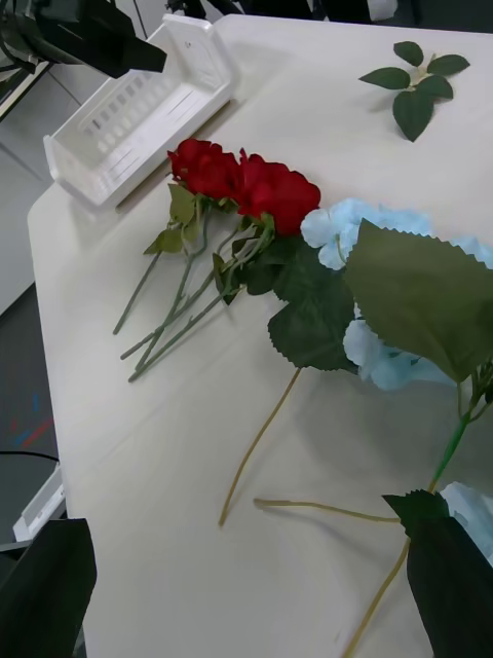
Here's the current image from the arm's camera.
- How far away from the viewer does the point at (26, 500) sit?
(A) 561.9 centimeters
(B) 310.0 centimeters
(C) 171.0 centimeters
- C
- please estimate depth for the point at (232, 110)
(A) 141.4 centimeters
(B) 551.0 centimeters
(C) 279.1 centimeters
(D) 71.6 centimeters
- D
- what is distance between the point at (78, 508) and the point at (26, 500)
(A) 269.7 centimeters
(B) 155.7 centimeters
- B
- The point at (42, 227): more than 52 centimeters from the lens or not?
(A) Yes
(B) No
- A
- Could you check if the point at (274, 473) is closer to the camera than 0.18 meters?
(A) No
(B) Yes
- A
